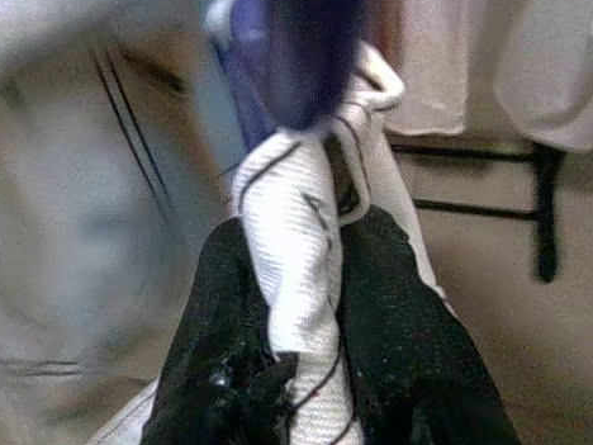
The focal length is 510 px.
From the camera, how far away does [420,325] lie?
0.06m

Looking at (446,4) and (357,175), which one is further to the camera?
(446,4)

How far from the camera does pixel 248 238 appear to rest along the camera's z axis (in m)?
0.07

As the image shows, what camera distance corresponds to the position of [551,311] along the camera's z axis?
889 millimetres

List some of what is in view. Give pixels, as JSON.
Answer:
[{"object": "purple hanger", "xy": [308, 14]}]

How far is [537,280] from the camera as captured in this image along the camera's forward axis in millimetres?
916

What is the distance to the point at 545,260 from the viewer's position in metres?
0.93

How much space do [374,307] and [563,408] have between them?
91.9 cm

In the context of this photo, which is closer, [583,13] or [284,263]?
[284,263]

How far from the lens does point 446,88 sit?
0.74 m

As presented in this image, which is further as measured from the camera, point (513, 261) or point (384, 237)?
point (513, 261)

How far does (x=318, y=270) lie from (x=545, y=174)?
1.05 meters

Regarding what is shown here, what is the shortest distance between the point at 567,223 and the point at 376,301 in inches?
40.45

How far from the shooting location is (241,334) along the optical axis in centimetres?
6.2

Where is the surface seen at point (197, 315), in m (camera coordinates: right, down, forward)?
(-0.013, 0.012, 0.066)

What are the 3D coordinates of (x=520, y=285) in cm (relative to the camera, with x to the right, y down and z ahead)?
(39.2, 11.0, 91.5)

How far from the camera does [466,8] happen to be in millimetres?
627
